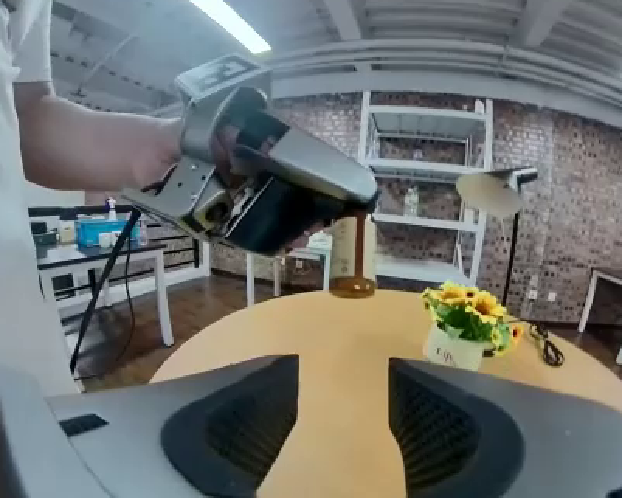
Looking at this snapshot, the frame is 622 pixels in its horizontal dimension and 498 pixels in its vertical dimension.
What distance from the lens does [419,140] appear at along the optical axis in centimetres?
207.4

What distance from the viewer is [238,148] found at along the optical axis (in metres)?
0.156

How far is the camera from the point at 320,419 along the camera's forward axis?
317 mm

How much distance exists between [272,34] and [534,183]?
326.8 centimetres

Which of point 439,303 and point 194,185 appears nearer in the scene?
point 194,185

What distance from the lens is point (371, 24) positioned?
68.27 inches

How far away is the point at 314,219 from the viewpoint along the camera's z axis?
19.6 cm

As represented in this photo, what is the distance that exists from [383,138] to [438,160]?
0.612 metres

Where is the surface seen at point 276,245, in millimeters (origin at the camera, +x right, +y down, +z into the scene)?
(-29, -3, 197)

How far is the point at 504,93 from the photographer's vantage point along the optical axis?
161.4 cm

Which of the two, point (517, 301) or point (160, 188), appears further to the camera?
point (517, 301)

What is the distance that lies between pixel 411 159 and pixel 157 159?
7.936 feet

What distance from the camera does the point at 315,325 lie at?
0.622m

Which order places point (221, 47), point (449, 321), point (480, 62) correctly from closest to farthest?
point (449, 321) < point (480, 62) < point (221, 47)

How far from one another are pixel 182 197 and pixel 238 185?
0.044m

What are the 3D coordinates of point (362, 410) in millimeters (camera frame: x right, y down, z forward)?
(75, 263, 332)

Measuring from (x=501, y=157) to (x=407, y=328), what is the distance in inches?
90.17

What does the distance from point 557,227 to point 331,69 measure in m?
3.043

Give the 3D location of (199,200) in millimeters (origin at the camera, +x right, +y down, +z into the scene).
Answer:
(-76, -32, 152)

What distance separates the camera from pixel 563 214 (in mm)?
1530

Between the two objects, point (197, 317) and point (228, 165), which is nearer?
point (228, 165)

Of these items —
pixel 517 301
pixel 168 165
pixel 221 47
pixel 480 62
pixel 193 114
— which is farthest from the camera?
pixel 221 47

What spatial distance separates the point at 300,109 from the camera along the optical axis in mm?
2579
